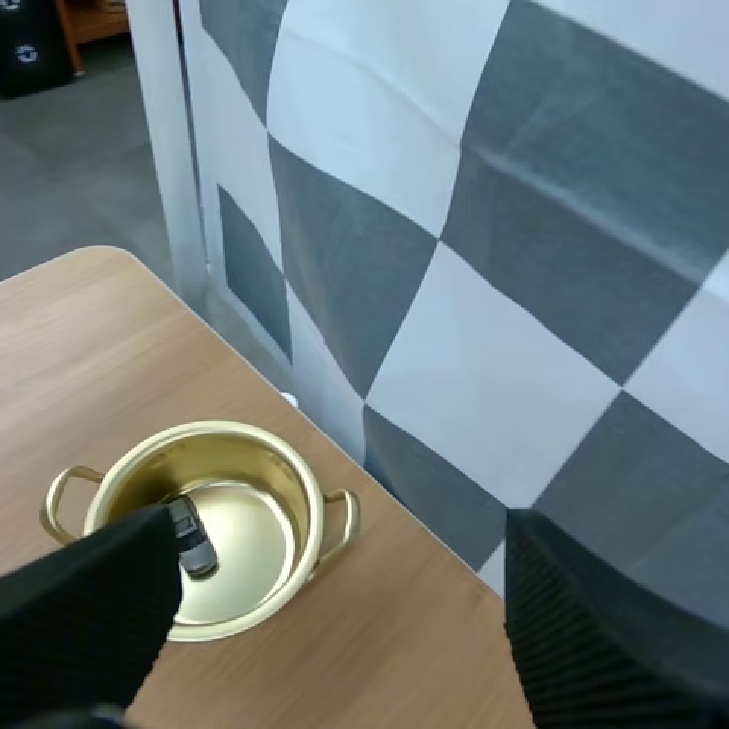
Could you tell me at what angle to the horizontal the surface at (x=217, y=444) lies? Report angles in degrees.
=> 80
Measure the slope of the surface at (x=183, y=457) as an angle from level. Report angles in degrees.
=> 83
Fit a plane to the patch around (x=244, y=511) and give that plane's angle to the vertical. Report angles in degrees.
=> 86
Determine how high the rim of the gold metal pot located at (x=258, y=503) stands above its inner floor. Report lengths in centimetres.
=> 6.5
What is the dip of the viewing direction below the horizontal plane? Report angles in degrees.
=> 52
